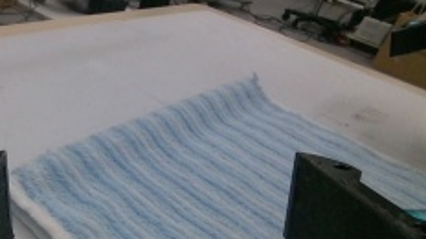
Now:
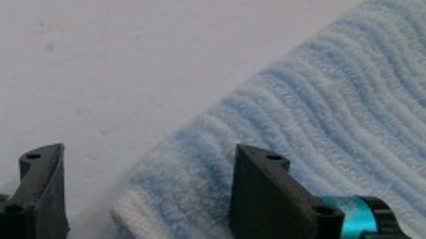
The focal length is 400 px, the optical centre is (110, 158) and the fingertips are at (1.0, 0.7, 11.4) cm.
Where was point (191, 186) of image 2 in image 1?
[40, 173]
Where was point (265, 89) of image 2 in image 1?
[84, 141]
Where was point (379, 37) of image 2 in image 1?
[146, 126]
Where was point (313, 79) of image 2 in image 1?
[108, 138]
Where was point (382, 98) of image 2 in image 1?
[146, 150]
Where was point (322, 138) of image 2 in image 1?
[111, 162]
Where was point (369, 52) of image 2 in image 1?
[140, 130]
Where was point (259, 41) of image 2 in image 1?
[92, 130]
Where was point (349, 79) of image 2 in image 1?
[127, 140]
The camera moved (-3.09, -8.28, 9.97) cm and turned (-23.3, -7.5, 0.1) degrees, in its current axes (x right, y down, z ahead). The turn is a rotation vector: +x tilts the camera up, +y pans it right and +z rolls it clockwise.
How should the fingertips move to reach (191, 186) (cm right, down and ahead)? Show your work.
In image 1: (40, 173)
Lens distortion: small
Corrected for the turn = (40, 173) rotated by (23.3, 7.5, -0.1) degrees = (91, 4)
Shift in y = 4 − 186 = -182 px
Pixels from centre = 4 − 158 = -154 px
Depth = (focal length × move down − pixels from centre × move ahead) / shift = (400 × (-8.28) − (-154) × 9.97) / (-182) = (-3312 − (-1535.38)) / (-182) = -1776.62 / (-182) = 9.8 cm
Right of the camera = (x − centre x) × depth / focal length = (191 − 110) × 9.8 / 400 = 2.0 cm
Down from the camera = (y − centre y) × depth / focal length = (186 − 158) × 9.8 / 400 = 0.7 cm
Offset = (right, down, depth) − fingertips = (2.0, 0.7, 9.8) − (1.0, 0.7, 11.4) = (1.0, 0.0, -1.6) cm
Is that point where the fingertips would close? yes
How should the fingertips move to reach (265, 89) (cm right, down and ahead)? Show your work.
In image 1: (84, 141)
Lens distortion: small
Corrected for the turn = (84, 141) rotated by (23.3, 7.5, -0.1) degrees = (137, -35)
Shift in x = 137 − 265 = -128 px
Pixels from centre = 137 − 110 = 27 px
Depth = (focal length × move right − pixels from centre × move ahead) / shift = (400 × (-3.09) − 27 × 9.97) / (-128) = (-1236 − 269.19) / (-128) = -1505.19 / (-128) = 11.8 cm
Right of the camera = (x − centre x) × depth / focal length = (265 − 110) × 11.8 / 400 = 4.6 cm
Down from the camera = (y − centre y) × depth / focal length = (89 − 158) × 11.8 / 400 = -2.0 cm
Offset = (right, down, depth) − fingertips = (4.6, -2.0, 11.8) − (1.0, 0.7, 11.4) = (3.6, -2.7, 0.4) cm
Is that point where the fingertips would close? no
